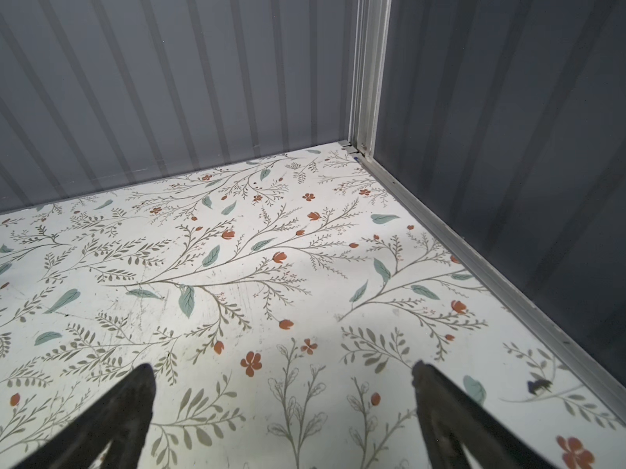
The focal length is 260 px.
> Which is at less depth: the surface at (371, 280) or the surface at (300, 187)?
the surface at (371, 280)
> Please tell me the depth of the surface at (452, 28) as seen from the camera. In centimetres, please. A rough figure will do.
29 cm
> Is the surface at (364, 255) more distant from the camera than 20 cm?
yes
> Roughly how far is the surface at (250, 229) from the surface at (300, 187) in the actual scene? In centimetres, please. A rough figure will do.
10 cm
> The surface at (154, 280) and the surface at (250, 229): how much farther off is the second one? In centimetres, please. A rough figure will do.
6 cm
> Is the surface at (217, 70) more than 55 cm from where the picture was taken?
no
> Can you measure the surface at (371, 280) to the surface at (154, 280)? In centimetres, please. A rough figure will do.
22 cm
